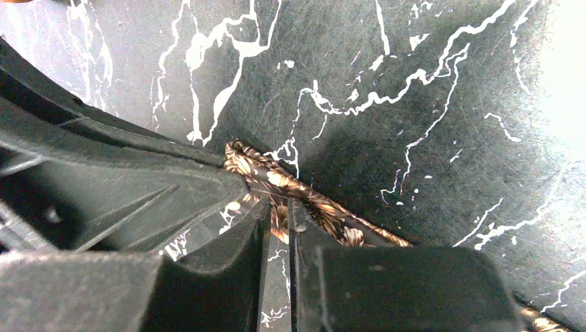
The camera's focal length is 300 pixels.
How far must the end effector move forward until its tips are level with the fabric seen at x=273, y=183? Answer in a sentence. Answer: In the gripper's forward direction, the gap from the tips to the fabric seen at x=273, y=183 measures 0.4 inches.
